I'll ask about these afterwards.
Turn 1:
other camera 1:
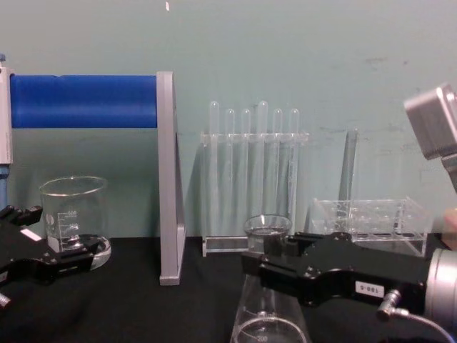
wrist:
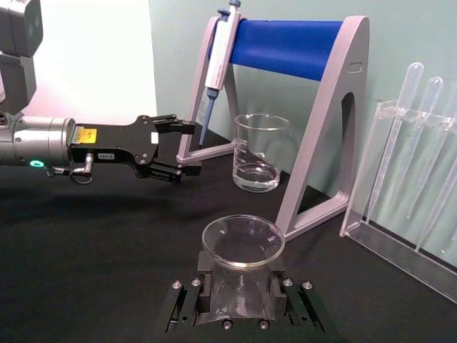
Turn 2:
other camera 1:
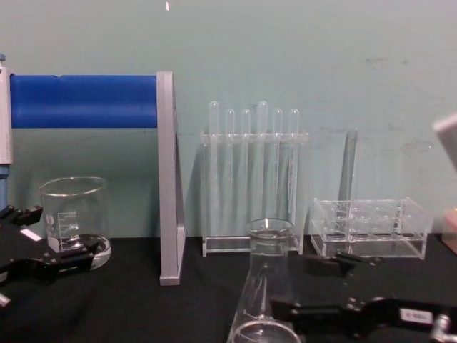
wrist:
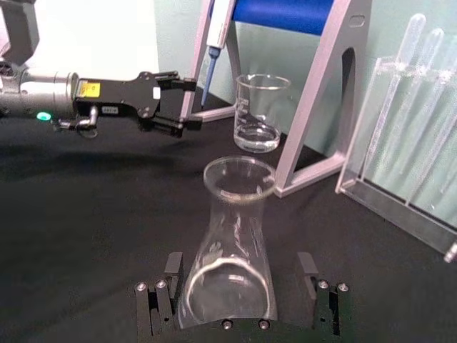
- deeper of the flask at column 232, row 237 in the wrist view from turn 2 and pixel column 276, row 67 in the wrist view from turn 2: pixel column 276, row 67 in the wrist view from turn 2
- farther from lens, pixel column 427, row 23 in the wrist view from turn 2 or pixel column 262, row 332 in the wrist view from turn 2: pixel column 427, row 23 in the wrist view from turn 2
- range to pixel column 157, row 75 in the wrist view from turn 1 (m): 0.990
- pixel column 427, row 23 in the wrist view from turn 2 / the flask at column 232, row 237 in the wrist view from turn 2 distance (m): 0.353
